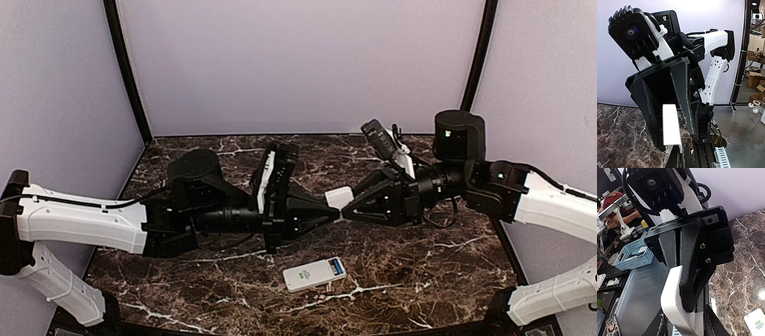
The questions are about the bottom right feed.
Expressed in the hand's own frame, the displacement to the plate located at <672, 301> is 7 millimeters to the left, 29 millimeters up and 14 millimeters back.
